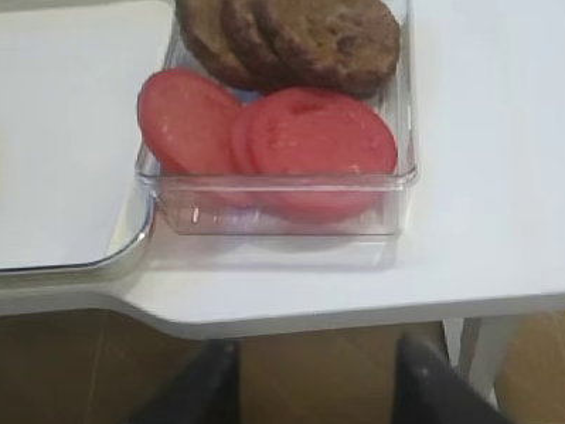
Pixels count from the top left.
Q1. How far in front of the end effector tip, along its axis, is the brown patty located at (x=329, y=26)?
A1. Something like 30.6 centimeters.

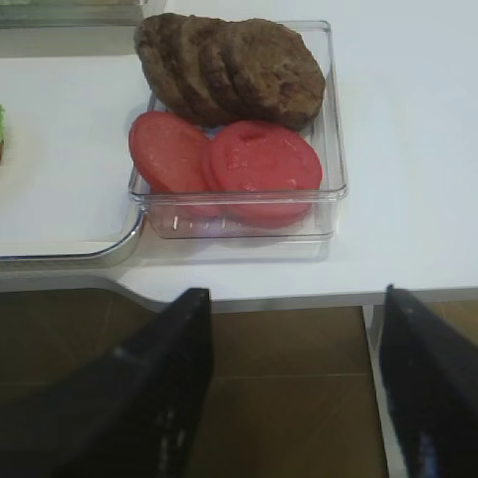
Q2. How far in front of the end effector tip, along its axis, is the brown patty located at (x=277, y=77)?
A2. Something like 27.5 centimeters.

